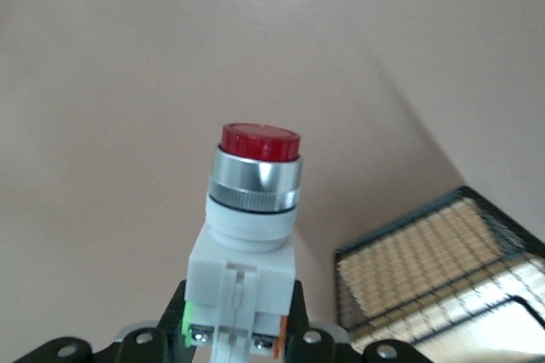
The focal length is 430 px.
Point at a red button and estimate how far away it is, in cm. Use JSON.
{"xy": [260, 143], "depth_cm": 11.7}
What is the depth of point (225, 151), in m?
0.120
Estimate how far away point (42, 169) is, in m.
0.508
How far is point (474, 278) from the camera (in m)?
0.302
